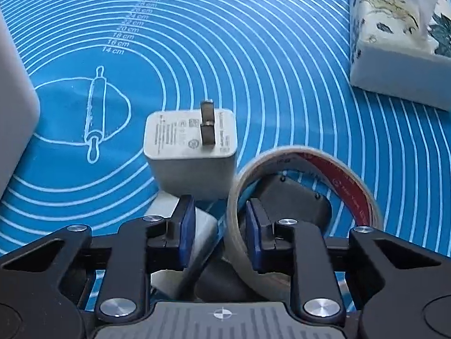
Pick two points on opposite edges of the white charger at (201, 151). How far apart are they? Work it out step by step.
Physical span ~ 4.5 cm
Edges: (143, 151), (236, 151)
Span in the image = 236 - 143 = 93 px
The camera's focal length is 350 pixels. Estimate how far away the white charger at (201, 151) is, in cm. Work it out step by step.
Distance from the camera = focal length * physical span / span in the image = 350 * 4.5 / 93 = 16.9 cm
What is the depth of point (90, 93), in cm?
25.4
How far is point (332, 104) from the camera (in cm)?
24.3
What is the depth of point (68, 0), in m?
0.337
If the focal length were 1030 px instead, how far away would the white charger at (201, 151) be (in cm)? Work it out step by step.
Distance from the camera = focal length * physical span / span in the image = 1030 * 4.5 / 93 = 49.8 cm
